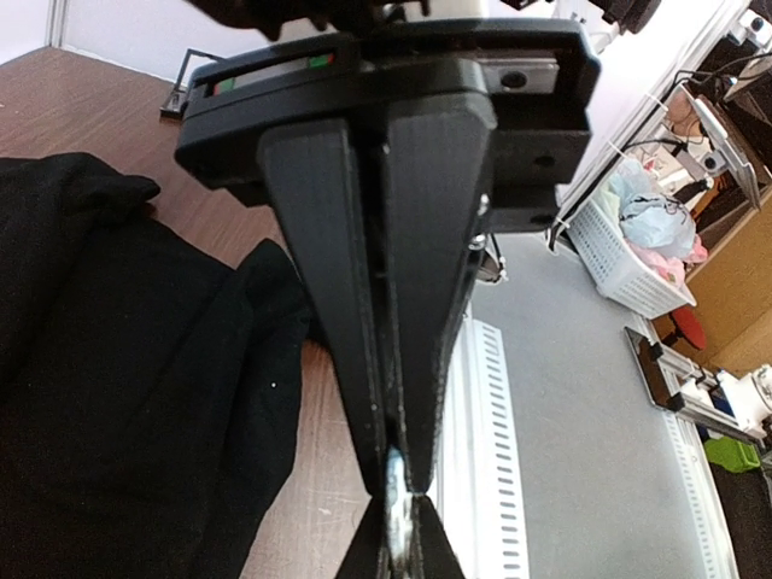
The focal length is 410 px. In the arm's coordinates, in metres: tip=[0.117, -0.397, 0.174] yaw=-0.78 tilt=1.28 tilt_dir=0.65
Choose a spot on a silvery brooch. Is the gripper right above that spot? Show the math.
Silvery brooch: at (396, 521)
Going straight down, the gripper lands at: (279, 576)
Gap right in the image ≈ -0.010 m (measured parallel to the ground, though from here the point appears right of the landing spot)
Gap up in the image ≈ -0.008 m (measured parallel to the ground, though from here the point appears above the landing spot)
Image right, in the arm's axes = (cos(yaw), sin(yaw)) = (cos(-0.78), sin(-0.78)) = (0.711, -0.703)
Image up, in the arm's axes = (-sin(yaw), cos(yaw)) = (0.703, 0.711)
Move = gap right × image right + gap up × image up = -0.010 × (0.711, -0.703) + (-0.008) × (0.703, 0.711) = (-0.013, 0.001) m
New position = tip + move = (0.117, -0.397) + (-0.013, 0.001) = (0.104, -0.396) m
Length of the move = √((-0.013)² + 0.001²) = 0.013 m
Lined up (within 0.02 m)? 0.013 < 0.02, so yes
